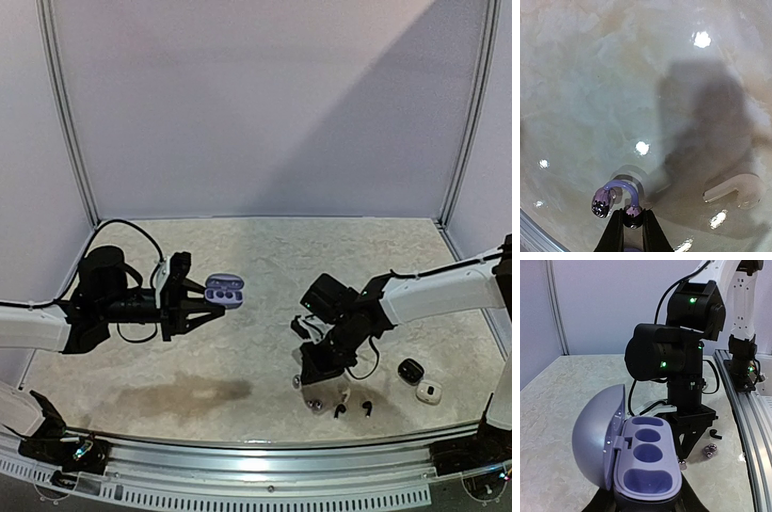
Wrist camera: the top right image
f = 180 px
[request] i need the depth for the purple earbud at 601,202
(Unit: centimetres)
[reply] 8.7 centimetres
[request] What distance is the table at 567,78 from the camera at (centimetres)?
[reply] 9.4 centimetres
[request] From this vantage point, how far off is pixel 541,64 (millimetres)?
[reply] 97 millimetres
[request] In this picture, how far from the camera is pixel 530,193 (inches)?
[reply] 5.6 inches
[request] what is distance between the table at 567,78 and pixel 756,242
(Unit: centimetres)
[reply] 15.9 centimetres
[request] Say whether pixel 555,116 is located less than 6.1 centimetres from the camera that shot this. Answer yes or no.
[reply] no
